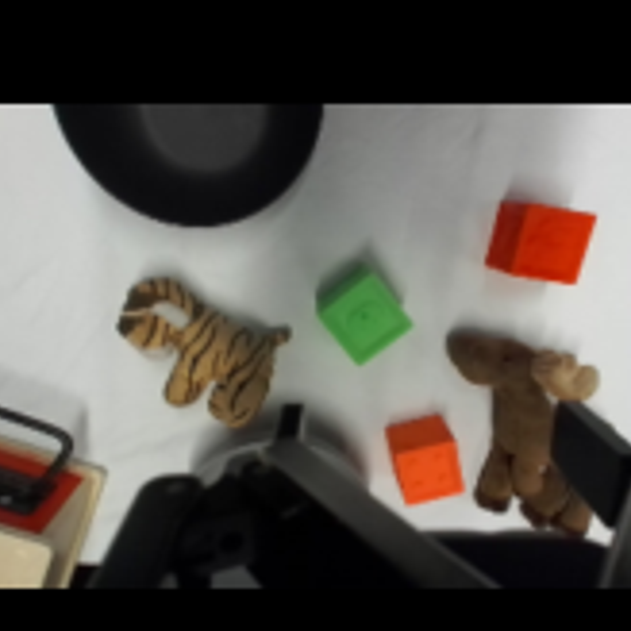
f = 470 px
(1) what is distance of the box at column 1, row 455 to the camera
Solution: I'd estimate 16.5 in.
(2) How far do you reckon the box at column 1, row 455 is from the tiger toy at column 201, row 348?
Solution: Around 8.9 in, point to point.
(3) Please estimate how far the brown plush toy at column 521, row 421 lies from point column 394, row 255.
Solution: ~7.1 in
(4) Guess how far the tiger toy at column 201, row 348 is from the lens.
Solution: I'd say 14.1 in.
